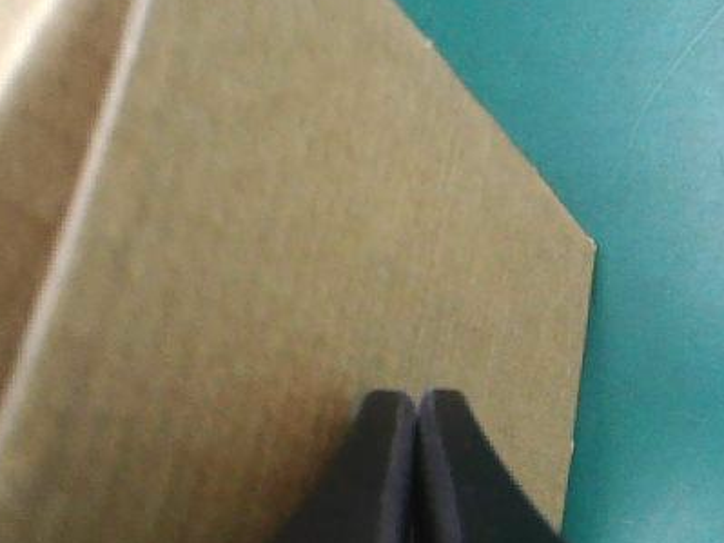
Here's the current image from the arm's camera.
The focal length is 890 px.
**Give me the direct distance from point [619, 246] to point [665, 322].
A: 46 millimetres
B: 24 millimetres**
B

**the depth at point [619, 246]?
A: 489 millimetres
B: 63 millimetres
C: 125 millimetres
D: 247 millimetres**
D

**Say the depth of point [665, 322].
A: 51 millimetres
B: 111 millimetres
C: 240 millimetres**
C

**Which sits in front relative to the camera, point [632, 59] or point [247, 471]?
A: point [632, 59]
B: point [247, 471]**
B

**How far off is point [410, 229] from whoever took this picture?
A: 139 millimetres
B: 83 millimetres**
A

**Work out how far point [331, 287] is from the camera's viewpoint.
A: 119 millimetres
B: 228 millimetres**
A

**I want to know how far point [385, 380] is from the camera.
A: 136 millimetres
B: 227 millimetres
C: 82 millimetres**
A

